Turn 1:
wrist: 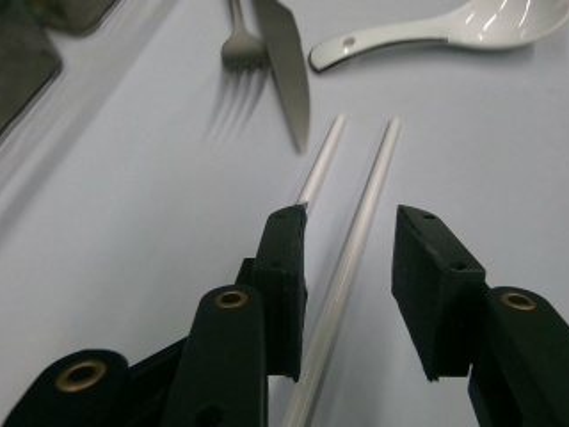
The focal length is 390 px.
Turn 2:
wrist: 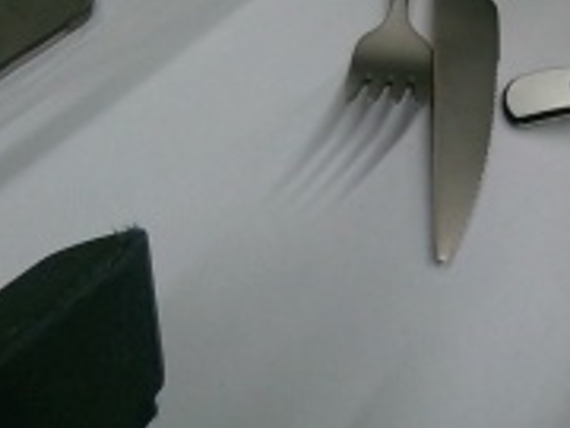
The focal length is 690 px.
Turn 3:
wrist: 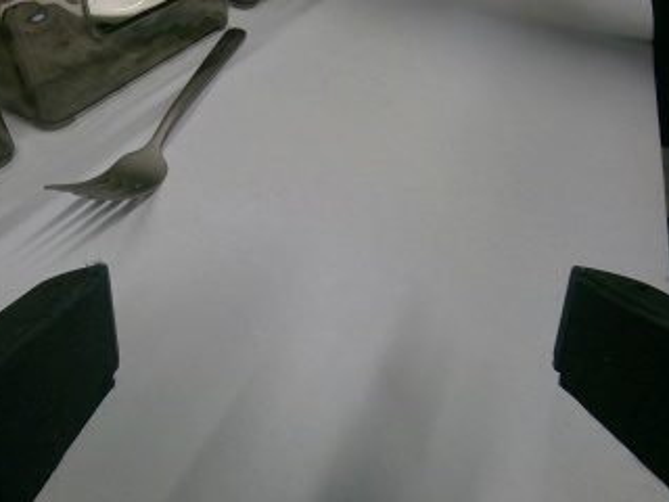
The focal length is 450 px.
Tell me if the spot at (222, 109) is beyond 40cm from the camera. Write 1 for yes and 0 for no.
0

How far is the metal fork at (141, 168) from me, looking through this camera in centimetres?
About 19.0cm.

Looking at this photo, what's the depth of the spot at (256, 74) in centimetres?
25.5cm or so.

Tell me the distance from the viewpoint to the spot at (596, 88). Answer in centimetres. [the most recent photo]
Close to 31.4cm.

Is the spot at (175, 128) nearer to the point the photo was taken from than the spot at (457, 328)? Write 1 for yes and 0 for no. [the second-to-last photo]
0

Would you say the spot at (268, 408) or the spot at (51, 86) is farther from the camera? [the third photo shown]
The spot at (51, 86) is more distant.

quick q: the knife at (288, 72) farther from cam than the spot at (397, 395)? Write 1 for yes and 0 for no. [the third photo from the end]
1

